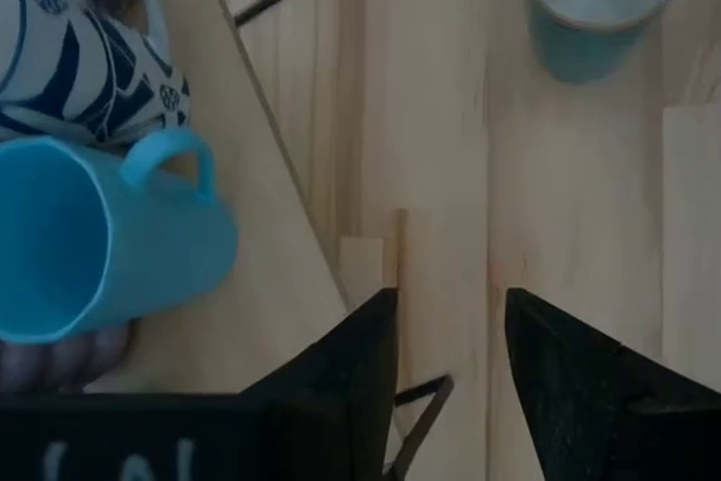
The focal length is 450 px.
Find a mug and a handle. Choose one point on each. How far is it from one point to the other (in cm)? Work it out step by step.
Mug: at (113, 276), depth ≈ 18.4 cm
Handle: at (172, 141), depth ≈ 19.4 cm
Gap in the image plane ≈ 6.0 cm
Depth gap = 19.4 − 18.4 = 1.0 cm
Straight-line distance = √(gap in the image plane² + depth gap²) = √(6.0² + 1.0²) = 6.1 cm
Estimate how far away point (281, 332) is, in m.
0.27
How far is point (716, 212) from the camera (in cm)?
35.2
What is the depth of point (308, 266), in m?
0.27
